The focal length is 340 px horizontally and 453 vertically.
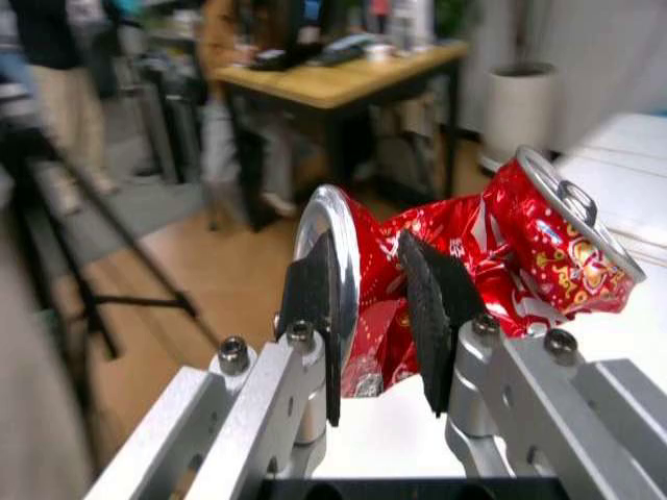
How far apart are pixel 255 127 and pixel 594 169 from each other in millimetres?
1662

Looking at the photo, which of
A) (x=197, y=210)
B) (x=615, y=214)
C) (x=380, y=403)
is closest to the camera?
(x=380, y=403)

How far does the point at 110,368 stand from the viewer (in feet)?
4.732

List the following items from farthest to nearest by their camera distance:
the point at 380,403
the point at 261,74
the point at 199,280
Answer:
the point at 199,280 → the point at 261,74 → the point at 380,403

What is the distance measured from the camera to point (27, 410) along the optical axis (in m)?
0.519

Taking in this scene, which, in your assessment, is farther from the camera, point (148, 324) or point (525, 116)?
point (525, 116)

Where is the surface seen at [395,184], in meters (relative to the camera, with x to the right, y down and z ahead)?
(0.374, -0.302, 1.983)

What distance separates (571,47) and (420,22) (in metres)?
1.221

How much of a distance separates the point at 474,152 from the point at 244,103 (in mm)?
1654

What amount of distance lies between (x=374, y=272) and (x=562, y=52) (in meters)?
2.479

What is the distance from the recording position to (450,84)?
4.984 ft

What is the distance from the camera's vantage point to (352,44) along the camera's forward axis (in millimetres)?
1483

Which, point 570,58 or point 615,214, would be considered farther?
point 570,58

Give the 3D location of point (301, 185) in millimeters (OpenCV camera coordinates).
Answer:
(-199, -343, 2292)

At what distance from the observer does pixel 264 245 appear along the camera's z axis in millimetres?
1966

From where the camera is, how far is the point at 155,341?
60.14 inches

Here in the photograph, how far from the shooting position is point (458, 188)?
2.163m

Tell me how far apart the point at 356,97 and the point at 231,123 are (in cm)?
90.2

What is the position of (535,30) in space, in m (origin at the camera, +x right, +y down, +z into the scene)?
(1.212, -0.996, 2.003)

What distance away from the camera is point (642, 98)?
5.811ft

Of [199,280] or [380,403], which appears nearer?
[380,403]

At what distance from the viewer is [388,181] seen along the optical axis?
2028mm

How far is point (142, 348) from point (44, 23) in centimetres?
196.6
